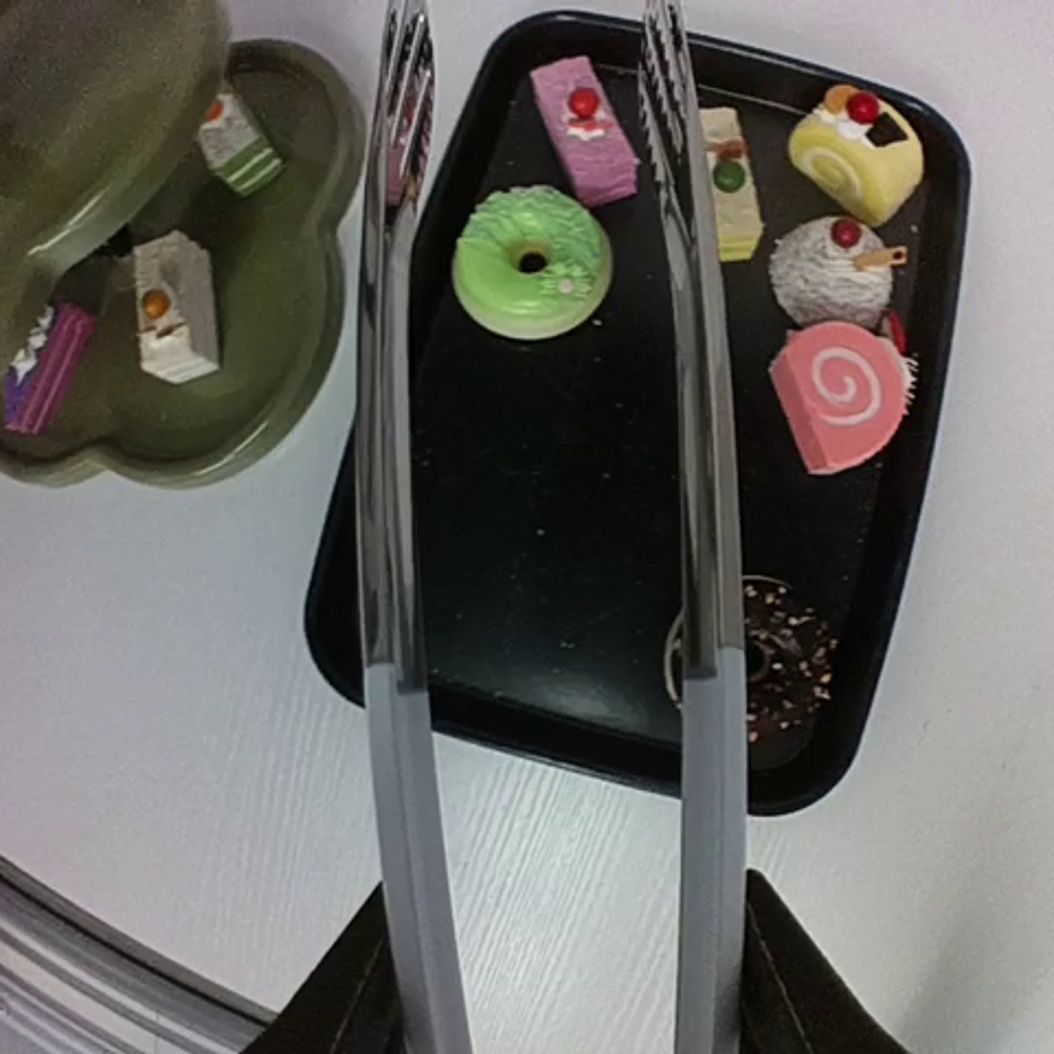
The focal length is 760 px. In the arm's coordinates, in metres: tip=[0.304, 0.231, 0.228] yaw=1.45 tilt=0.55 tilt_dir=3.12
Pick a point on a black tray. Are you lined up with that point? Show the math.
Black tray: at (541, 440)
Going straight down, the gripper lands at: (607, 694)
Gap right in the picture ≈ -0.027 m
Gap up in the picture ≈ 0.111 m
Picture right, in the arm's axes = (cos(yaw), sin(yaw)) = (cos(1.45), sin(1.45)) = (0.121, 0.993)
Picture up, in the arm's axes = (-sin(yaw), cos(yaw)) = (-0.993, 0.121)
Move = gap right × picture right + gap up × picture up = -0.027 × (0.121, 0.993) + 0.111 × (-0.993, 0.121) = (-0.113, -0.013) m
New position = tip + move = (0.304, 0.231) + (-0.113, -0.013) = (0.191, 0.218) m
Length of the move = √((-0.113)² + (-0.013)²) = 0.114 m
Lined up (within 0.02 m)? 0.114 ≥ 0.02, so no
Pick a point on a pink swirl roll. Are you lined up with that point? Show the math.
Pink swirl roll: at (844, 383)
Going straight down, the gripper lands at: (607, 694)
Gap right in the picture ≈ 0.100 m
Gap up in the picture ≈ 0.125 m
Picture right, in the arm's axes = (cos(yaw), sin(yaw)) = (cos(1.45), sin(1.45)) = (0.121, 0.993)
Picture up, in the arm's axes = (-sin(yaw), cos(yaw)) = (-0.993, 0.121)
Move = gap right × picture right + gap up × picture up = 0.100 × (0.121, 0.993) + 0.125 × (-0.993, 0.121) = (-0.112, 0.114) m
New position = tip + move = (0.304, 0.231) + (-0.112, 0.114) = (0.192, 0.345) m
Length of the move = √((-0.112)² + 0.114²) = 0.160 m
Lined up (within 0.02 m)? 0.160 ≥ 0.02, so no
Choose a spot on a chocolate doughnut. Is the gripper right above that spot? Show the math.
Chocolate doughnut: at (791, 642)
Going straight down, the gripper lands at: (607, 694)
Gap right in the picture ≈ 0.074 m
Gap up in the picture ≈ 0.022 m
Picture right, in the arm's axes = (cos(yaw), sin(yaw)) = (cos(1.45), sin(1.45)) = (0.121, 0.993)
Picture up, in the arm's axes = (-sin(yaw), cos(yaw)) = (-0.993, 0.121)
Move = gap right × picture right + gap up × picture up = 0.074 × (0.121, 0.993) + 0.022 × (-0.993, 0.121) = (-0.013, 0.076) m
New position = tip + move = (0.304, 0.231) + (-0.013, 0.076) = (0.291, 0.307) m
Length of the move = √((-0.013)² + 0.076²) = 0.077 m
Lined up (within 0.02 m)? 0.077 ≥ 0.02, so no
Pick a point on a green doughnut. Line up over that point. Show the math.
Green doughnut: at (532, 268)
Going straight down, the gripper lands at: (607, 694)
Gap right in the picture ≈ -0.027 m
Gap up in the picture ≈ 0.180 m
Picture right, in the arm's axes = (cos(yaw), sin(yaw)) = (cos(1.45), sin(1.45)) = (0.121, 0.993)
Picture up, in the arm's axes = (-sin(yaw), cos(yaw)) = (-0.993, 0.121)
Move = gap right × picture right + gap up × picture up = -0.027 × (0.121, 0.993) + 0.180 × (-0.993, 0.121) = (-0.182, -0.005) m
New position = tip + move = (0.304, 0.231) + (-0.182, -0.005) = (0.122, 0.226) m
Length of the move = √((-0.182)² + (-0.005)²) = 0.182 m
Lined up to begin with (within 0.02 m)? 0.182 ≥ 0.02, so no
